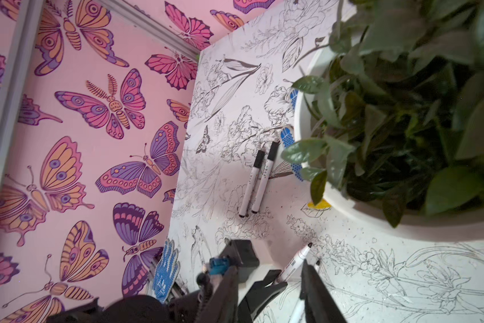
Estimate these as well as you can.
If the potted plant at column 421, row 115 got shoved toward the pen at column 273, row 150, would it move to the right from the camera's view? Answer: no
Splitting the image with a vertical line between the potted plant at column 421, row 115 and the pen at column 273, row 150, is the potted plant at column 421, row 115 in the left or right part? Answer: right
